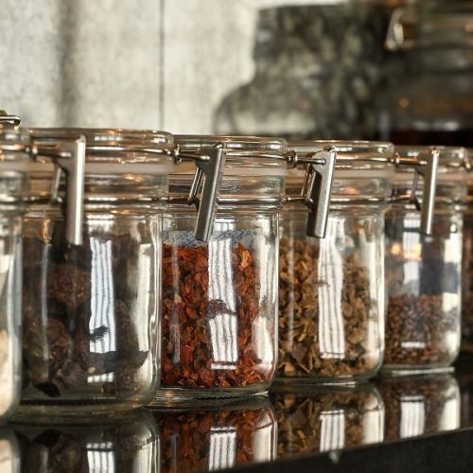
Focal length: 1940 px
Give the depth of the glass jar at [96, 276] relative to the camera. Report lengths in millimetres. Roughly 973 mm from the viewpoint.
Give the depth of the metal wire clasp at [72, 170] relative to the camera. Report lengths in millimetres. Roughly 939 mm from the viewpoint.
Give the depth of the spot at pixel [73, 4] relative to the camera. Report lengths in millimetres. Roughly 1286 mm from the viewpoint.
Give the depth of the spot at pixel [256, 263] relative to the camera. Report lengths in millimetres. Roughly 1062 mm from the viewpoint.
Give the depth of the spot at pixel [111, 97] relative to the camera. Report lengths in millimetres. Roughly 1328 mm from the viewpoint.
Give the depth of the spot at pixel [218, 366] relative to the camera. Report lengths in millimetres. Roughly 1046 mm from the viewpoint.
